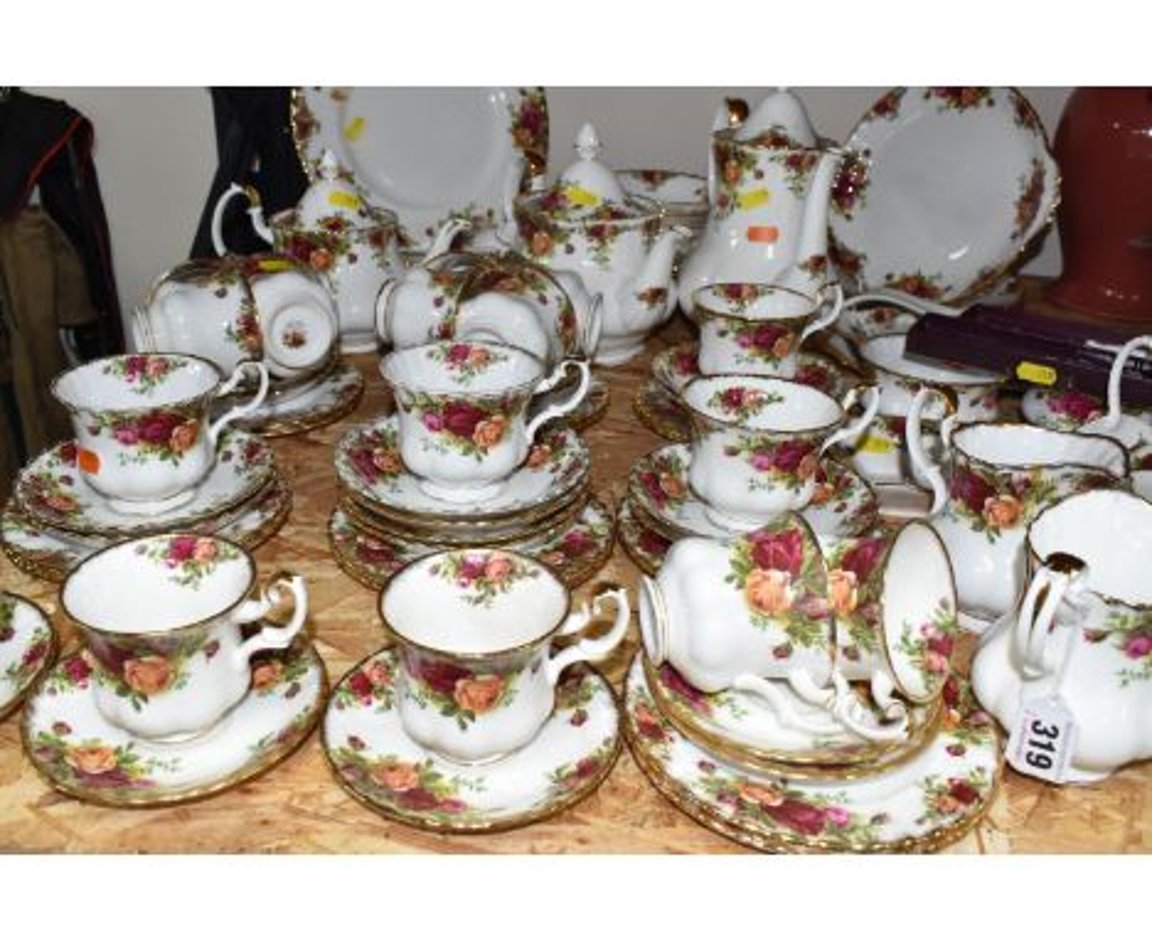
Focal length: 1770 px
Which one is more in the foreground, the teapot with rose decoration at pixel (604, 247) or the dinner plate at pixel (427, 146)?
teapot with rose decoration
Which has the larger depth value, the point at (870, 151) or the point at (444, 745)?
point at (870, 151)
quick check: the white teacup with roses at pixel (486, 649) or the point at (1003, 351) closer to cam?
white teacup with roses at pixel (486, 649)
Report the depth difference of the point at (417, 427) with respect to the saucer at pixel (828, 806). Measure in inches. Leave out the unit.
7.0
